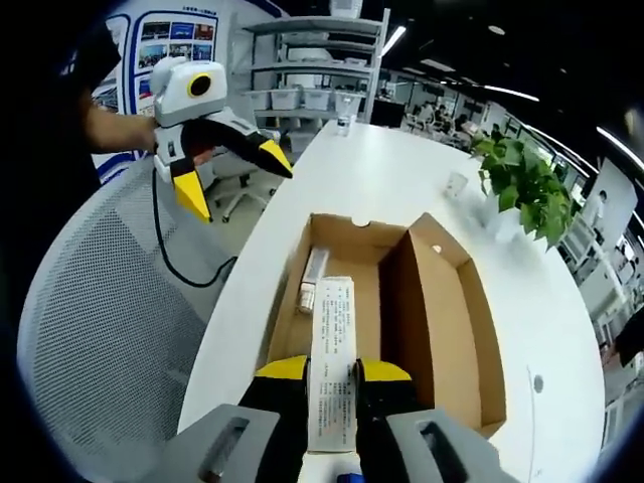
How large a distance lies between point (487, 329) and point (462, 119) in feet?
20.99

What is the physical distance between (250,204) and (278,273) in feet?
5.21

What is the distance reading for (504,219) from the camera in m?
0.45

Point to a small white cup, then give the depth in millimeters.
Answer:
(455, 184), 587 millimeters

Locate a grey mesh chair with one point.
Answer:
(101, 332)

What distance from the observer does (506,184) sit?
1.230 feet

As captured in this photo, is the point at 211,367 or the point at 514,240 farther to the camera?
the point at 514,240

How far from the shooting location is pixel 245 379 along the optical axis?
219 millimetres

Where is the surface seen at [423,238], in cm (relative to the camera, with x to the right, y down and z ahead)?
(14.9, -3.1, 32.4)

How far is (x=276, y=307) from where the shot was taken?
0.30 meters

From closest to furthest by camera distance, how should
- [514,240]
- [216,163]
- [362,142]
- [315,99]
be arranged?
1. [514,240]
2. [362,142]
3. [216,163]
4. [315,99]

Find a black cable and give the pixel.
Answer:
(184, 279)

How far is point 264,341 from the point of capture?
0.26 metres

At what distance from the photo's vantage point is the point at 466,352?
233 millimetres

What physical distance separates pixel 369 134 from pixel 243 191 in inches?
45.81

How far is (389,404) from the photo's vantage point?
6.5cm

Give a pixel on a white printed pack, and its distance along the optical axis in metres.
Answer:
(332, 342), 0.121 metres

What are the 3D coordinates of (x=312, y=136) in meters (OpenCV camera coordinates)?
(-0.223, -1.421, 2.186)

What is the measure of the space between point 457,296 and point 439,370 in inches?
6.62

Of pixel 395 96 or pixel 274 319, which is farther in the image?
pixel 395 96

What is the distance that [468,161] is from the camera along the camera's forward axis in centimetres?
111.6
